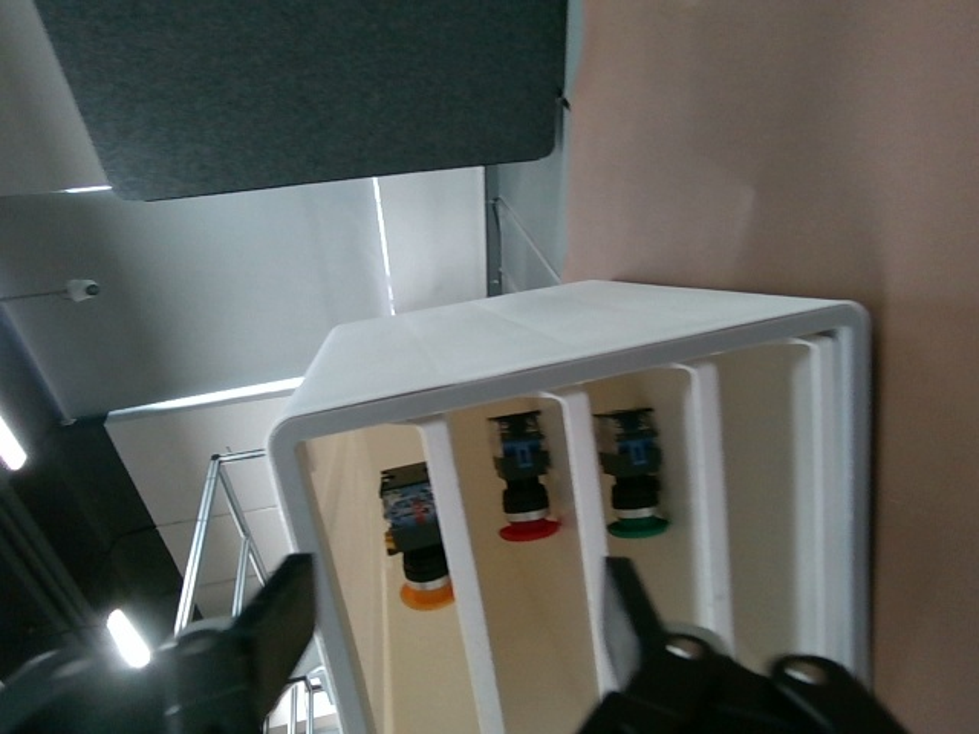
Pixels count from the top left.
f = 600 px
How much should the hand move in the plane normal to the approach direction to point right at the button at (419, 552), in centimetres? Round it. left: 3 centimetres, then down: 5 centimetres
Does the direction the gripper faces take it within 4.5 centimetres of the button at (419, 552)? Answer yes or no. no
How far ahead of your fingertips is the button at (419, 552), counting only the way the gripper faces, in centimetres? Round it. 16 centimetres
